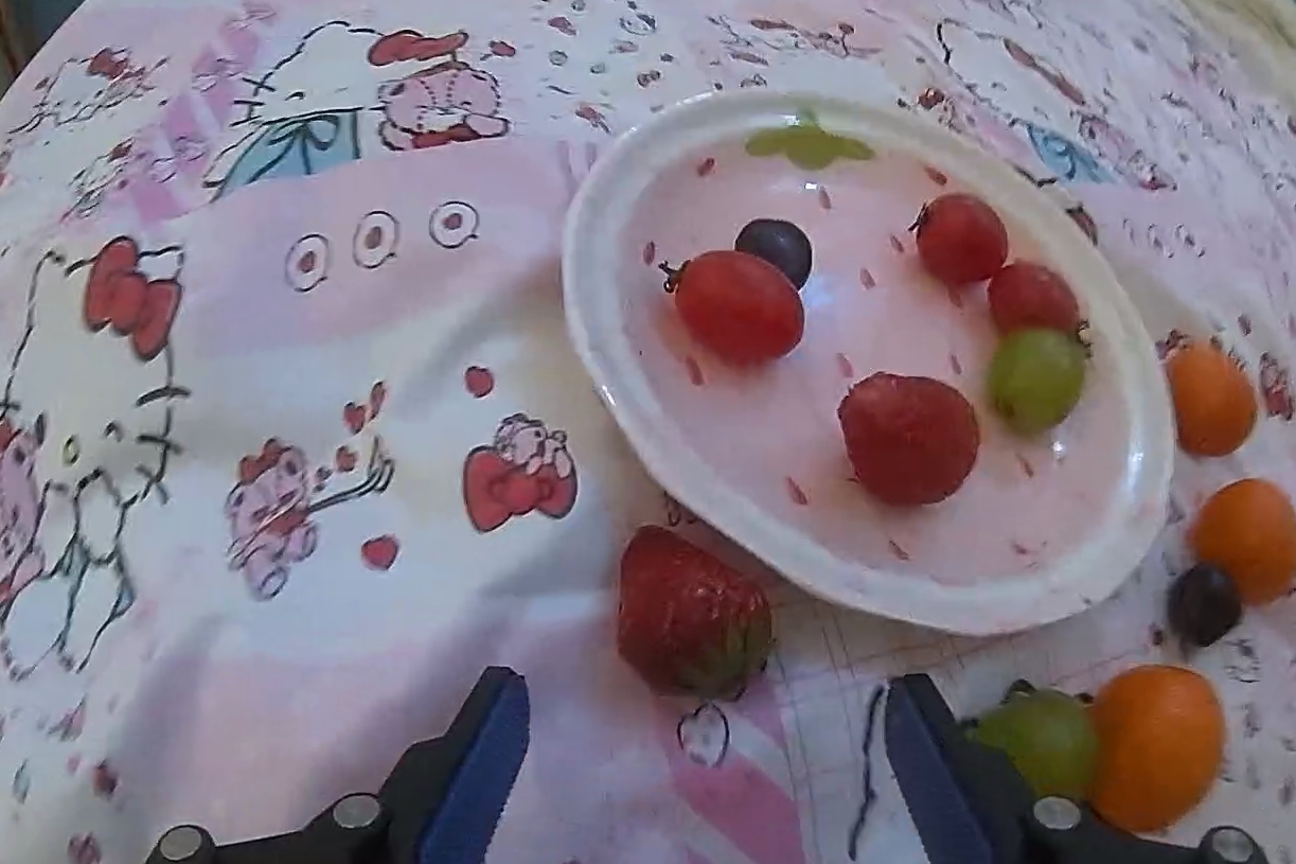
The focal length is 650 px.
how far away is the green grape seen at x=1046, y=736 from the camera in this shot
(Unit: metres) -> Around 0.129 m
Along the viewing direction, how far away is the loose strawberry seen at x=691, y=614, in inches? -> Around 4.8 in
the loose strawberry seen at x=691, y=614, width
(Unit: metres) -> Around 0.033 m
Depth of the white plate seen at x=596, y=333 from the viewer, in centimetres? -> Around 14.6 cm
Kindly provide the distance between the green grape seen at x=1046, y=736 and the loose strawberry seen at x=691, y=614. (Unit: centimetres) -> Around 8.8 cm
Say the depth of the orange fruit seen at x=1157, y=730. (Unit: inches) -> Around 4.7 in
